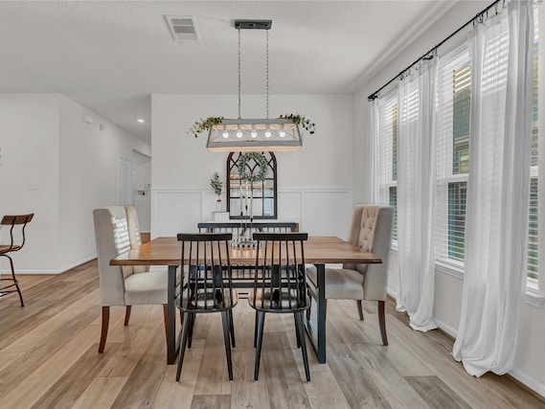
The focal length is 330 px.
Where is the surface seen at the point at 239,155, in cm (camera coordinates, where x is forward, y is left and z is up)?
(499, 49, 73)

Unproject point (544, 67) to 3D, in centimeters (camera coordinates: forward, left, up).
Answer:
(195, -154, 78)

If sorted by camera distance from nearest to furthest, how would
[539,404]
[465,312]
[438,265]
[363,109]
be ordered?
[539,404] < [465,312] < [438,265] < [363,109]

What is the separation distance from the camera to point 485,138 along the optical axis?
90.7 inches

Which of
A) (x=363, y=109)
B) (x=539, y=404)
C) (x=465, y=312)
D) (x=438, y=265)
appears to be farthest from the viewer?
(x=363, y=109)

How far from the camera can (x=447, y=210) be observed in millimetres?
2901

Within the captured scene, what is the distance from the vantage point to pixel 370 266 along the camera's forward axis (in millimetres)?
2529

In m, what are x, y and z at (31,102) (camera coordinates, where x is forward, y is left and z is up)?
(4.73, 3.52, 1.49)

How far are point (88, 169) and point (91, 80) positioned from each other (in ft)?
6.32

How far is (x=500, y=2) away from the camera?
2200 mm

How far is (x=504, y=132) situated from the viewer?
6.83 ft

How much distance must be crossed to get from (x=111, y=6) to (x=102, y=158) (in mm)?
4133

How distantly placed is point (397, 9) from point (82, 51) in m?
3.05

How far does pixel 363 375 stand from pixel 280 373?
535 mm

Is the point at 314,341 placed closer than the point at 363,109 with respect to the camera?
Yes

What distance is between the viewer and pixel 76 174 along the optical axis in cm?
529

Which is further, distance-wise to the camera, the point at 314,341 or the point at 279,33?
the point at 279,33

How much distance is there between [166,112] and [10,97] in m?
2.22

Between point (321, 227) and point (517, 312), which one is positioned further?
point (321, 227)

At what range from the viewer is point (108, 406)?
5.89 feet

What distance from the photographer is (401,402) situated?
6.18ft

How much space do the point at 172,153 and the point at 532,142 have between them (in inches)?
168

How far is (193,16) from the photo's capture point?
278 cm
